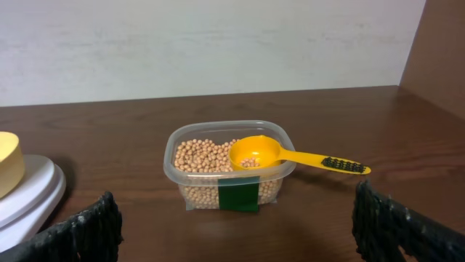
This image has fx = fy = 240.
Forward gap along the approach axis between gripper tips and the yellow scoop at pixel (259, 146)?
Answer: 200 mm from the fingertips.
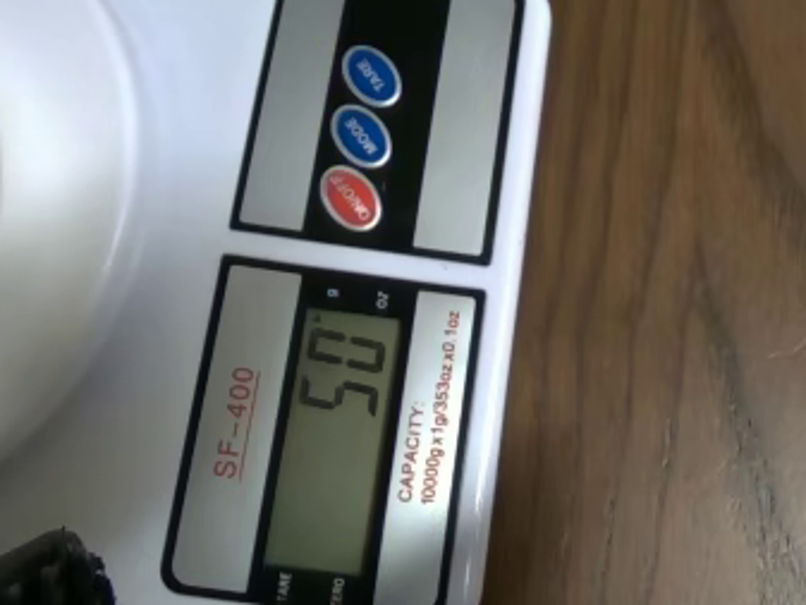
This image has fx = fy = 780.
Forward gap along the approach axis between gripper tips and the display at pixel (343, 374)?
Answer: 67 mm from the fingertips.
